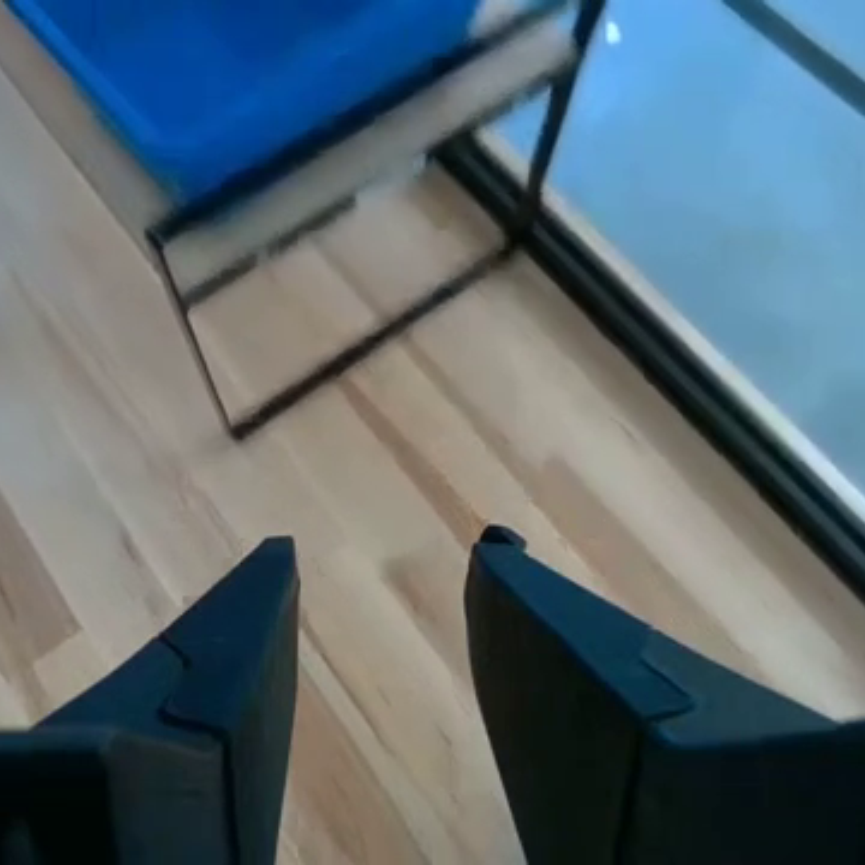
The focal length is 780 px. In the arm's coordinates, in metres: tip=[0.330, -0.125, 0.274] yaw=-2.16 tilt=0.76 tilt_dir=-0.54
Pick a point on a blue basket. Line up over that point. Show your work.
Blue basket: pixel (215, 75)
Where the gripper would land: (368, 710)
Error right in the image ≈ -0.061 m
Error up in the image ≈ 0.238 m
Image right, in the arm's axes = (cos(yaw), sin(yaw)) = (cos(-2.16), sin(-2.16)) = (-0.556, -0.831)
Image up, in the arm's axes = (-sin(yaw), cos(yaw)) = (0.831, -0.556)
Move = error right * image right + error up * image up = -0.061 * (-0.556, -0.831) + 0.238 * (0.831, -0.556) = (0.232, -0.082) m
Target = tip + move = (0.330, -0.125) + (0.232, -0.082) = (0.562, -0.207) m
Distance to move = sqrt(0.232^2 + (-0.082)^2) = 0.246 m
Lined up to begin with (within 0.02 m)? 0.246 >= 0.02, so no
